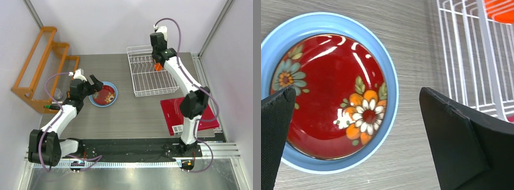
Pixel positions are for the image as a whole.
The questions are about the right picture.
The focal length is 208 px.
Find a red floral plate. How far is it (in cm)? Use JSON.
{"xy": [332, 90], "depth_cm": 27.2}
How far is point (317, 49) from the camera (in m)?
0.265
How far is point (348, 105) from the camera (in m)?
0.279
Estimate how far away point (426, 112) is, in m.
0.135
